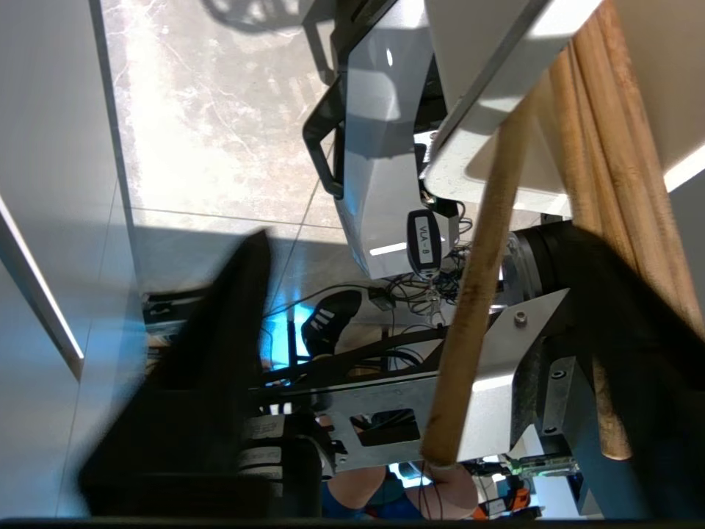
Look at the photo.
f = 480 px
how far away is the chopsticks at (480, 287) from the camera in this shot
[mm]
93 millimetres from the camera.
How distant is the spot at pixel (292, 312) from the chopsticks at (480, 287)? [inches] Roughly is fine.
It's about 59 inches.
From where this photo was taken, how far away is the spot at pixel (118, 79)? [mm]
734 millimetres, roughly.
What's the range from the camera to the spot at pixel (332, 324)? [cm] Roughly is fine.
The depth is 155 centimetres.
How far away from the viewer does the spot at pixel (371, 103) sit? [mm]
497 millimetres, roughly.
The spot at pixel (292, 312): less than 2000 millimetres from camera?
yes
